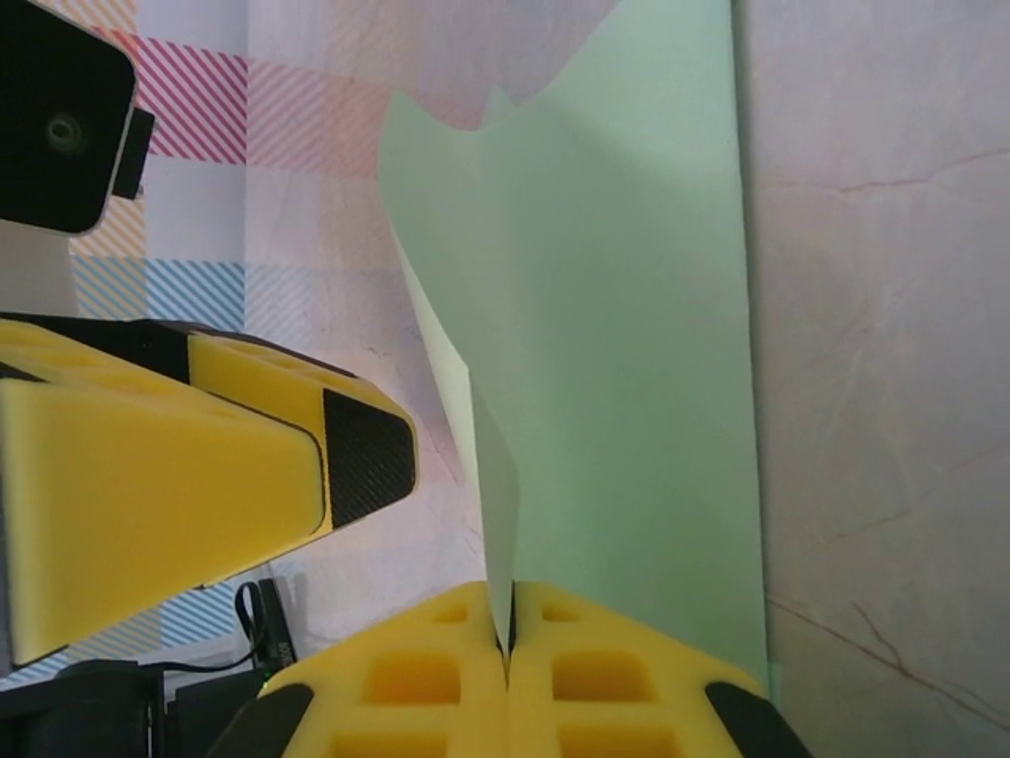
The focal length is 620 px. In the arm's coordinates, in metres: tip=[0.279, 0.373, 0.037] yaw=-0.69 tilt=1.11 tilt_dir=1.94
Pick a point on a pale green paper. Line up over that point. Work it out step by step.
Pale green paper: at (570, 232)
Where the gripper would land: (638, 585)
Gap right in the image ≈ -0.016 m
Gap up in the image ≈ 0.063 m
Image right, in the arm's axes = (cos(yaw), sin(yaw)) = (cos(-0.69), sin(-0.69)) = (0.771, -0.637)
Image up, in the arm's axes = (-sin(yaw), cos(yaw)) = (0.637, 0.771)
Move = gap right × image right + gap up × image up = -0.016 × (0.771, -0.637) + 0.063 × (0.637, 0.771) = (0.028, 0.059) m
New position = tip + move = (0.279, 0.373) + (0.028, 0.059) = (0.307, 0.432) m
Distance to move = √(0.028² + 0.059²) = 0.065 m
Lined up to begin with (within 0.02 m)? 0.065 ≥ 0.02, so no
